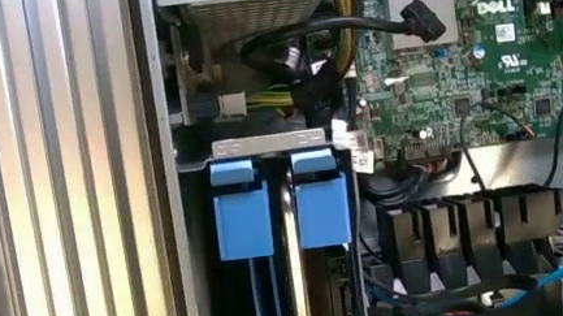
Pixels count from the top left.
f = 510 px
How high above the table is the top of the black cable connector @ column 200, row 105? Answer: approximately 14.5 cm
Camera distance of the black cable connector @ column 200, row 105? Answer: approximately 21.1 cm
